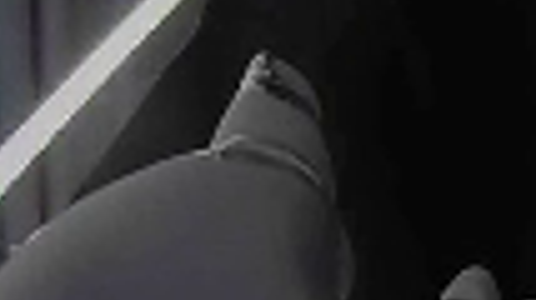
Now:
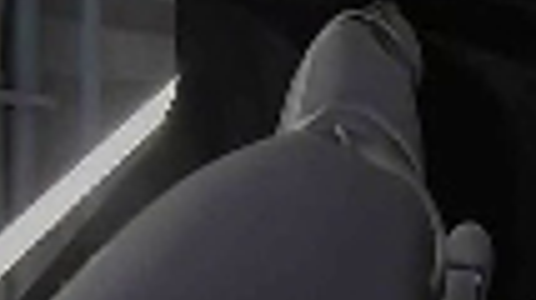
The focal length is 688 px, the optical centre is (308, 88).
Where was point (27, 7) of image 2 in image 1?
out of view
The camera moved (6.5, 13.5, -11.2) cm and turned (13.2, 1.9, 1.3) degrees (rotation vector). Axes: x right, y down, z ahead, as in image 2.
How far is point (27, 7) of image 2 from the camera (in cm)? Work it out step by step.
In image 1: out of view, so can't triangulate
Depth by eye ≈ 245.8 cm
